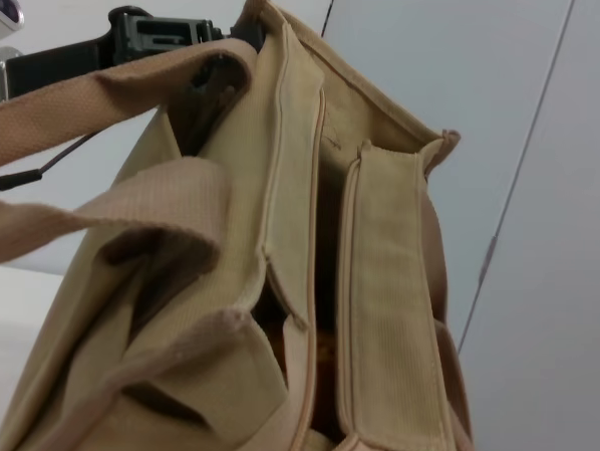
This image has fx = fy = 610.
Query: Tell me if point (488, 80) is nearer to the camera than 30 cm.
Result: No.
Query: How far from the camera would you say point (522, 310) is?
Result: Roughly 55.8 cm.
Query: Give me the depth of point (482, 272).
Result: Roughly 59.8 cm.
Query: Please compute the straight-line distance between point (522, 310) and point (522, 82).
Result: Roughly 22.4 cm.
